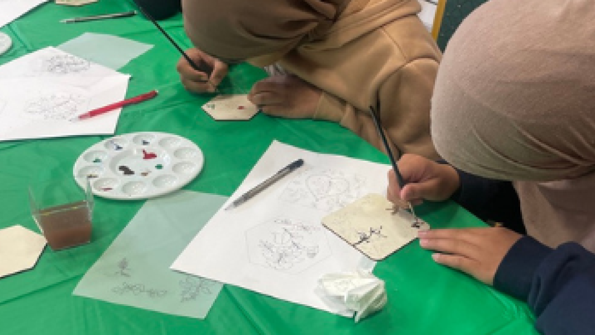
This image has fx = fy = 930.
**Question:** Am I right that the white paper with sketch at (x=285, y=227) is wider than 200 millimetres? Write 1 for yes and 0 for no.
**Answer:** 1

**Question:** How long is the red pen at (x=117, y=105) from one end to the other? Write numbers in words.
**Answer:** one hundred twenty-four millimetres

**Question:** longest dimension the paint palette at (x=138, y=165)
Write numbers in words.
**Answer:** one hundred sixty-four millimetres

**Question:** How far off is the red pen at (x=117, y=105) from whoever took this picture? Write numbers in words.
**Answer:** one thousand three hundred one millimetres

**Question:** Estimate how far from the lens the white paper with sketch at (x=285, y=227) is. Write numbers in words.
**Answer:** one thousand fifty-nine millimetres

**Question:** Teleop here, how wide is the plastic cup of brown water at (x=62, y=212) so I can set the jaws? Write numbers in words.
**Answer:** sixty-nine millimetres

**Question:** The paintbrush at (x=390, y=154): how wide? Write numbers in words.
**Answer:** seven millimetres

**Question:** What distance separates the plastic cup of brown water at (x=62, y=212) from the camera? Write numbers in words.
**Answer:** one thousand thirty-three millimetres

